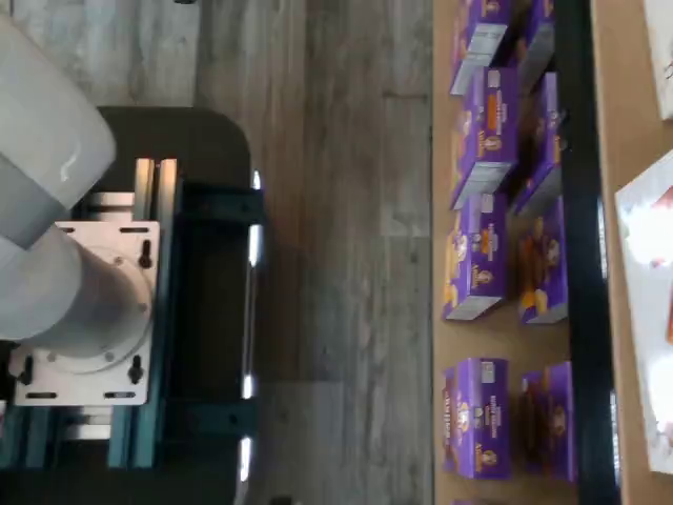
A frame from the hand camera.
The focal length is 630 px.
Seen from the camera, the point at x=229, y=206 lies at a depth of 72.6 centimeters.
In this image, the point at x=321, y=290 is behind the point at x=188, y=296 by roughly 34.8 centimeters.
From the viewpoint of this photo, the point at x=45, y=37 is 119.1 centimeters away.
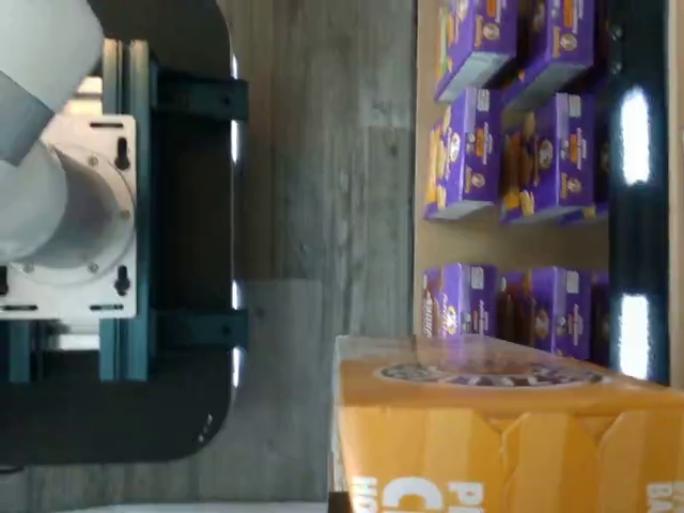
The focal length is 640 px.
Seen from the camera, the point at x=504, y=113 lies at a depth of 100.5 centimeters.
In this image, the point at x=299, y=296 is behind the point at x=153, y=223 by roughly 39.6 centimeters.
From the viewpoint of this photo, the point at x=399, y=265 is 105.0 centimeters away.
